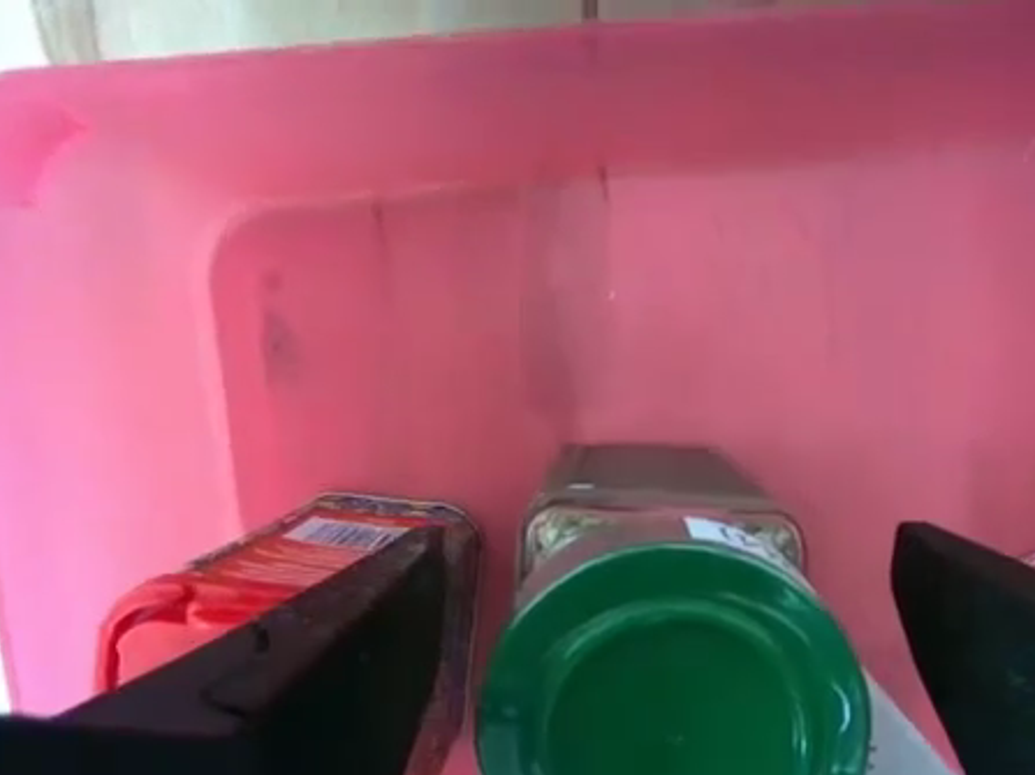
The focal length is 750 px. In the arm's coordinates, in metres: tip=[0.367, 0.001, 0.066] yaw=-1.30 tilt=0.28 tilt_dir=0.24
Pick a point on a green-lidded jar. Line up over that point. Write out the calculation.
Green-lidded jar: pixel (672, 683)
Spot straight below the gripper: (673, 554)
Offset right in the image ≈ -0.003 m
Offset up in the image ≈ -0.007 m
Image right, in the arm's axes = (cos(yaw), sin(yaw)) = (cos(-1.30), sin(-1.30)) = (0.267, -0.964)
Image up, in the arm's axes = (-sin(yaw), cos(yaw)) = (0.964, 0.267)
Move = offset right * image right + offset up * image up = -0.003 * (0.267, -0.964) + (-0.007) * (0.964, 0.267) = (-0.008, 0.001) m
New position = tip + move = (0.367, 0.001) + (-0.008, 0.001) = (0.359, 0.002) m
Length of the move = sqrt((-0.008)^2 + 0.001^2) = 0.008 m
Lined up to begin with (within 0.02 m)? 0.008 < 0.02, so yes
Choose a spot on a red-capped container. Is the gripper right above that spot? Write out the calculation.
Red-capped container: pixel (262, 579)
Spot straight below the gripper: (673, 554)
Offset right in the image ≈ -0.063 m
Offset up in the image ≈ -0.005 m
Image right, in the arm's axes = (cos(yaw), sin(yaw)) = (cos(-1.30), sin(-1.30)) = (0.267, -0.964)
Image up, in the arm's axes = (-sin(yaw), cos(yaw)) = (0.964, 0.267)
Move = offset right * image right + offset up * image up = -0.063 * (0.267, -0.964) + (-0.005) * (0.964, 0.267) = (-0.022, 0.059) m
New position = tip + move = (0.367, 0.001) + (-0.022, 0.059) = (0.345, 0.060) m
Length of the move = sqrt((-0.022)^2 + 0.059^2) = 0.063 m
Lined up (within 0.02 m)? 0.063 >= 0.02, so no
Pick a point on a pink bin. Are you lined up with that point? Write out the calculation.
Pink bin: pixel (112, 301)
Spot straight below the gripper: (673, 554)
Offset right in the image ≈ -0.114 m
Offset up in the image ≈ 0.041 m
Image right, in the arm's axes = (cos(yaw), sin(yaw)) = (cos(-1.30), sin(-1.30)) = (0.267, -0.964)
Image up, in the arm's axes = (-sin(yaw), cos(yaw)) = (0.964, 0.267)
Move = offset right * image right + offset up * image up = -0.114 * (0.267, -0.964) + 0.041 * (0.964, 0.267) = (0.009, 0.121) m
New position = tip + move = (0.367, 0.001) + (0.009, 0.121) = (0.376, 0.122) m
Length of the move = sqrt(0.009^2 + 0.121^2) = 0.121 m
Lined up (within 0.02 m)? 0.121 >= 0.02, so no
